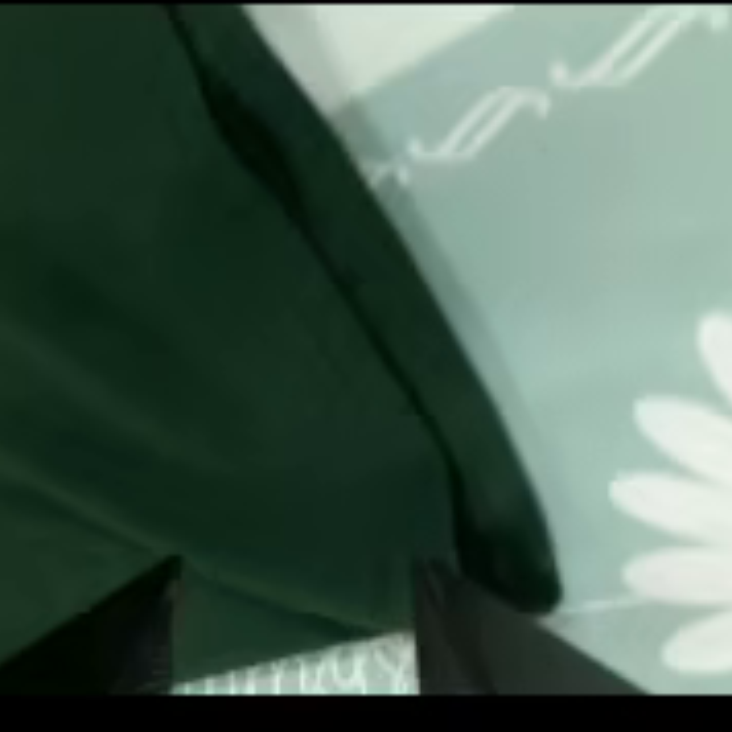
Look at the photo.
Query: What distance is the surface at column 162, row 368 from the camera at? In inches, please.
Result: About 10.7 inches.
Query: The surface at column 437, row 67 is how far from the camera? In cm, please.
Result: It's 22.2 centimetres away.
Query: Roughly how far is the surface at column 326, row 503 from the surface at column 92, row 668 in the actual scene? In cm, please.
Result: ~12.8 centimetres
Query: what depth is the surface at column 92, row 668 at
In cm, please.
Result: The depth is 13.4 centimetres.
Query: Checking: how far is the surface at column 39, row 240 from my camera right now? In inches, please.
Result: I'd estimate 10.8 inches.
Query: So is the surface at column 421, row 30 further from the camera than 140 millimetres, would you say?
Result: Yes.
